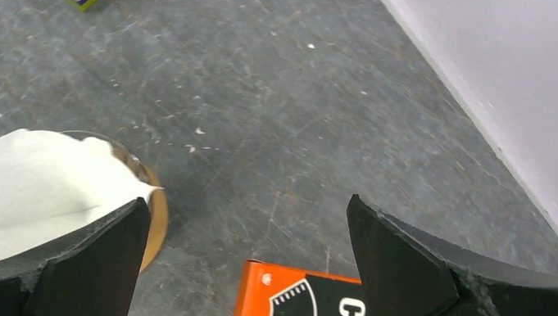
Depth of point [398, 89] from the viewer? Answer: approximately 51.8 centimeters
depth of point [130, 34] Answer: approximately 44.5 centimeters
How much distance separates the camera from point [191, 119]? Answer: approximately 43.2 centimeters
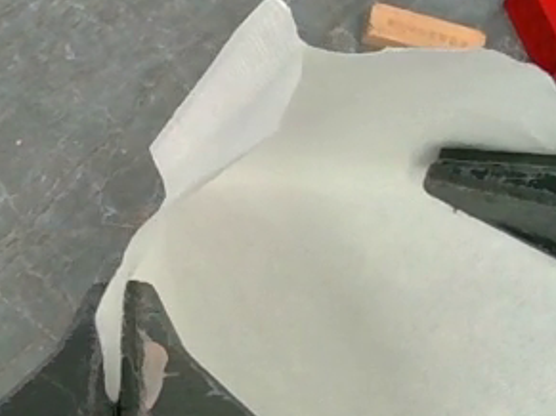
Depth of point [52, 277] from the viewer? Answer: approximately 45.2 centimeters
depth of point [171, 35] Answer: approximately 51.7 centimeters
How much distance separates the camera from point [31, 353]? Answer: approximately 43.6 centimeters
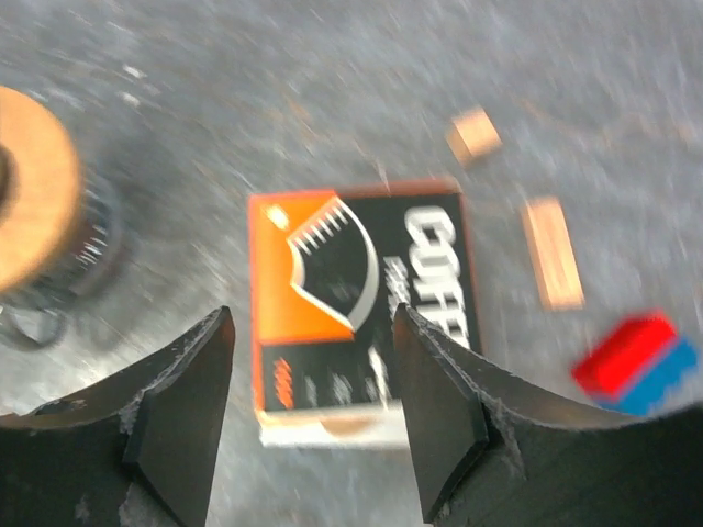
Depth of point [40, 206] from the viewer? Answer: approximately 22.9 centimeters
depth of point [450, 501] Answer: approximately 8.9 centimeters
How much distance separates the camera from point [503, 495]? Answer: approximately 6.6 centimeters
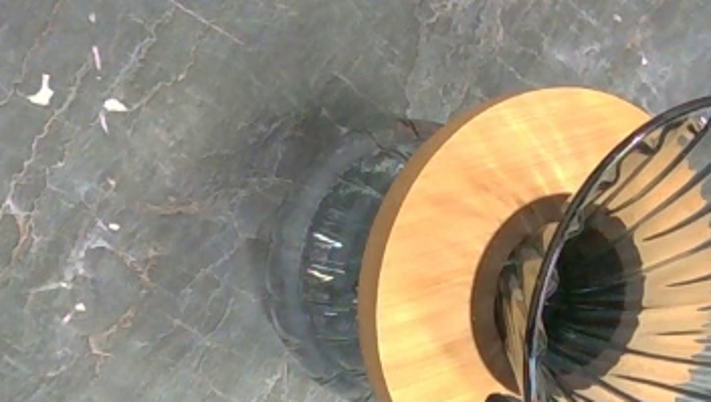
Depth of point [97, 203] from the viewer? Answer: approximately 30.3 centimeters
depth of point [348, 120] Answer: approximately 34.7 centimeters
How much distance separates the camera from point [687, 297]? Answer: approximately 26.9 centimeters
